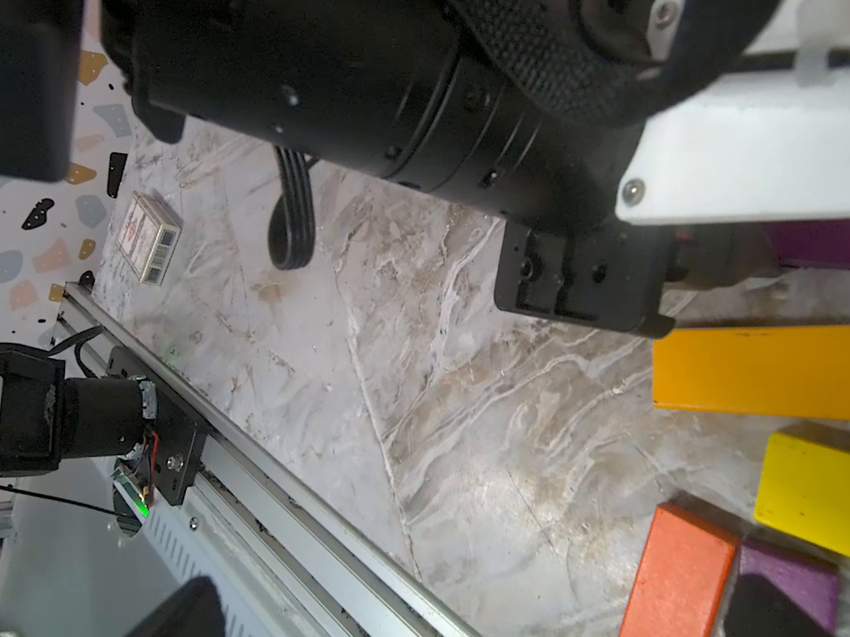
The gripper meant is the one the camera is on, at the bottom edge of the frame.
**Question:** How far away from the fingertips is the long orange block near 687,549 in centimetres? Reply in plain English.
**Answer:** 13.1 cm from the fingertips.

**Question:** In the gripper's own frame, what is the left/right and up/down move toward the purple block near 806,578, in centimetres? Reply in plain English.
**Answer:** You'd move 10.9 cm right and 6.7 cm down.

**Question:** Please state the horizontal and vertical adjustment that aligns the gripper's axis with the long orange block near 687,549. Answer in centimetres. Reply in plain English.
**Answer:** You'd move 7.7 cm right and 7.6 cm down.

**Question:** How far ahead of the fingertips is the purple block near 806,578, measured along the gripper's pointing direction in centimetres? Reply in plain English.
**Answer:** Roughly 5.7 cm ahead of the tips.

